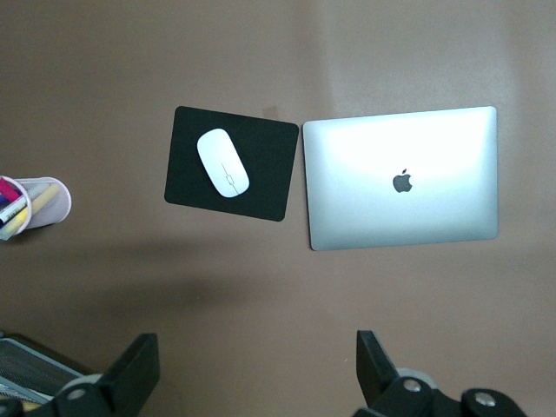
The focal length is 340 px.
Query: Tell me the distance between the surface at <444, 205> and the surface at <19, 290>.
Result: approximately 75.1 centimetres
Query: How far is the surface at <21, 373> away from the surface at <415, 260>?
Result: approximately 69.1 centimetres
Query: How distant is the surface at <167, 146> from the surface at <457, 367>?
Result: approximately 61.9 centimetres
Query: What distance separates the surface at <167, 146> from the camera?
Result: approximately 55.7 centimetres
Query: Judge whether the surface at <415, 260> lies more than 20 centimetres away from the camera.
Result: yes
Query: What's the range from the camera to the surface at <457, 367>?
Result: approximately 57.3 centimetres
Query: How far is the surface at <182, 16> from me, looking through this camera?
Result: approximately 53.3 centimetres
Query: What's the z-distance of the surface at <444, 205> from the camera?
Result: approximately 54.0 centimetres
